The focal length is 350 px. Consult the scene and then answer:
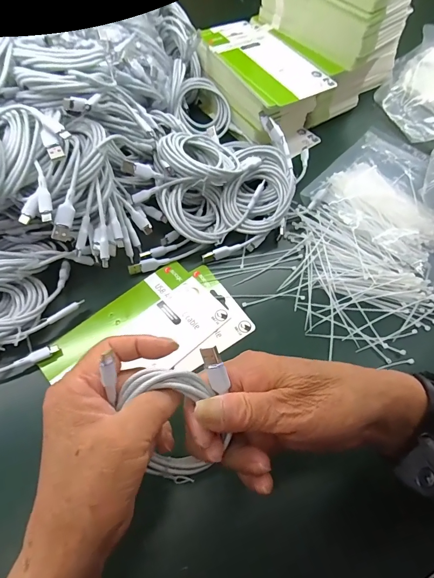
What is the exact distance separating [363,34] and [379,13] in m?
0.026

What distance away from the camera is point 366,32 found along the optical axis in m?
0.437

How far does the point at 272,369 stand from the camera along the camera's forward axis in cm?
23.1

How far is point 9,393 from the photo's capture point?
354 millimetres

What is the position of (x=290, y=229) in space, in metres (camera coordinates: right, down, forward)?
(0.093, -0.075, 0.440)

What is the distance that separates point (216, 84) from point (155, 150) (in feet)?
0.573

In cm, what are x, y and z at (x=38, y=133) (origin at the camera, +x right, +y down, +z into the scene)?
(-15.5, -13.5, 30.4)

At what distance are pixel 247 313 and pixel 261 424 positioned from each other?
170 millimetres

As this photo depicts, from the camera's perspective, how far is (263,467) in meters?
0.226

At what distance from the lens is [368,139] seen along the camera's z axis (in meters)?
0.506

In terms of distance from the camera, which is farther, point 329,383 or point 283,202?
point 283,202

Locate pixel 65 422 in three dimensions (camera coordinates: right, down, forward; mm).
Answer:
(-89, 79, 205)

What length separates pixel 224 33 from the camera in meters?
0.510

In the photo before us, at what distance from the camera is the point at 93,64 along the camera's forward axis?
0.349m

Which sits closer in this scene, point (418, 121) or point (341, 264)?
point (341, 264)

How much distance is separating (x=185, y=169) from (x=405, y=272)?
27.5cm

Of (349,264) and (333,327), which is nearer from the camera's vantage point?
(333,327)

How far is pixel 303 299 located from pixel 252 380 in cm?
17.6

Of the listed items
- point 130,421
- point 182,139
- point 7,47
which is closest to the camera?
point 130,421

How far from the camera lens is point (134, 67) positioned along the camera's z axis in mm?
429

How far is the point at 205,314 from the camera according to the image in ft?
1.228

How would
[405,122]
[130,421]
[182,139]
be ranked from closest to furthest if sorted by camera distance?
[130,421], [182,139], [405,122]

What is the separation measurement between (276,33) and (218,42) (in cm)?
8.9
